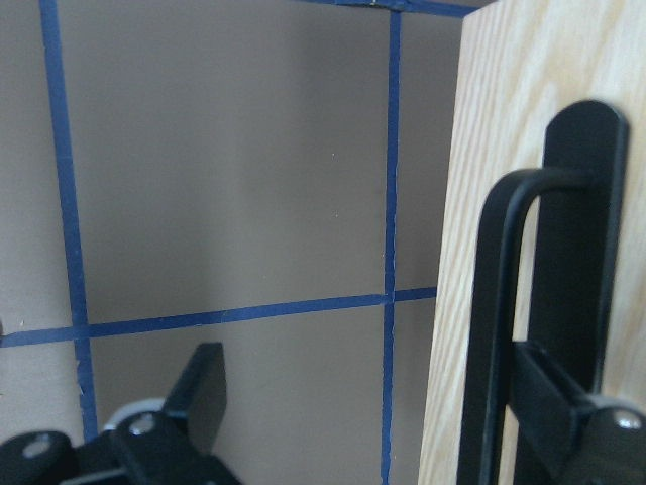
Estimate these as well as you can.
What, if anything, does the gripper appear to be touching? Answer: The black handle
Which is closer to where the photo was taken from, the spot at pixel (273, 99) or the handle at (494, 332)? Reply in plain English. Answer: The handle at (494, 332) is in front.
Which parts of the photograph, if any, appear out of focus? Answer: The gripper parts along the bottom edge appear somewhat blurred.
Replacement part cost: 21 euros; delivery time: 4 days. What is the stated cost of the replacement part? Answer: 21 euros
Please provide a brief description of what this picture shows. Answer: A black handle is mounted on a light wooden panel beside a grey surface marked with crossing blue lines, with dark gripper fingers visible at the bottom.
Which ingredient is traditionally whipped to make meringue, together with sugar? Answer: Egg whites
